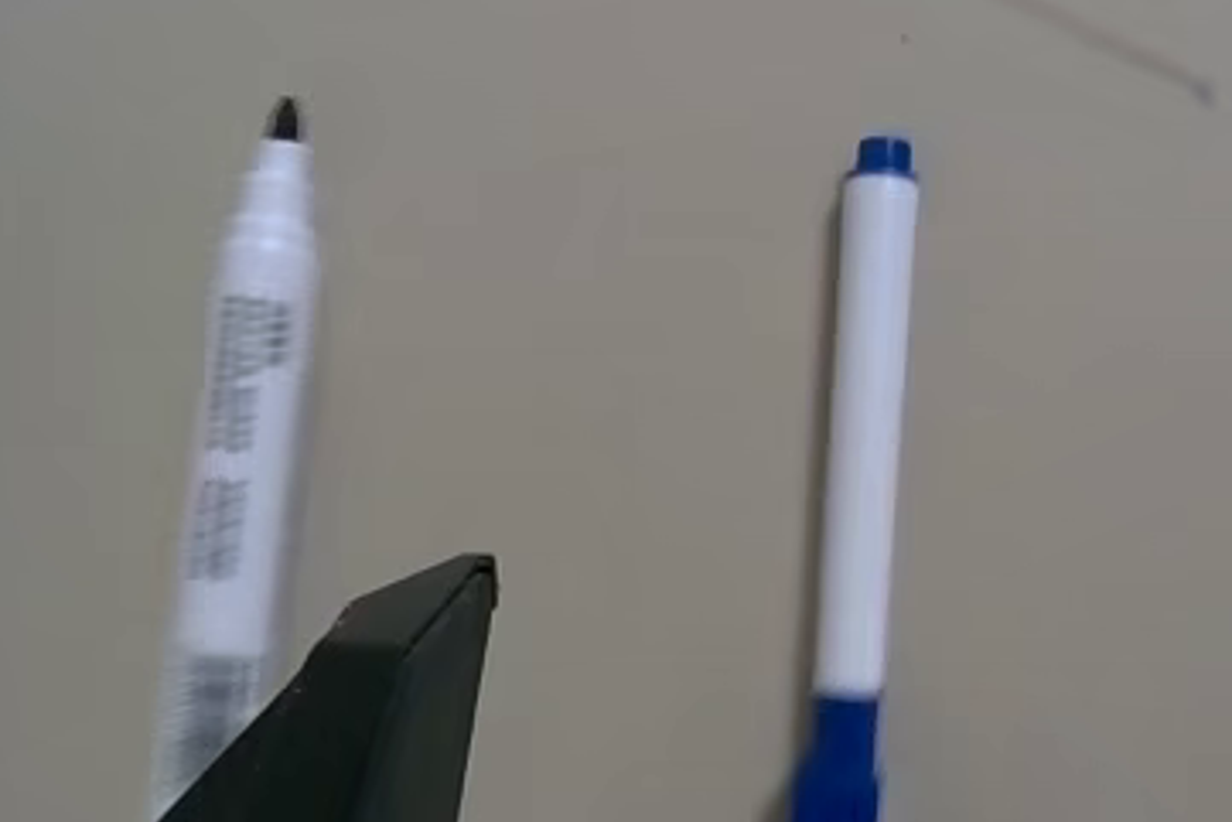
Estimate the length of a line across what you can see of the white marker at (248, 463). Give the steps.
Real size: about 1.4 cm
Edges: (197, 457), (295, 469)
Size in the image = sqrt((295 - 197)^2 + (469 - 457)^2) = 99 px
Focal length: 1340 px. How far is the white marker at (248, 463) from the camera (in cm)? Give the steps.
Distance from the camera = focal length * real size / size in the image = 1340 * 1.4 / 99 = 18.9 cm
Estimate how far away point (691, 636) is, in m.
0.193
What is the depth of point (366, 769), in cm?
9.0
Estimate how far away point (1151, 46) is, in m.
0.189
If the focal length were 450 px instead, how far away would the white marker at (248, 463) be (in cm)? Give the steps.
Distance from the camera = focal length * real size / size in the image = 450 * 1.4 / 99 = 6.4 cm
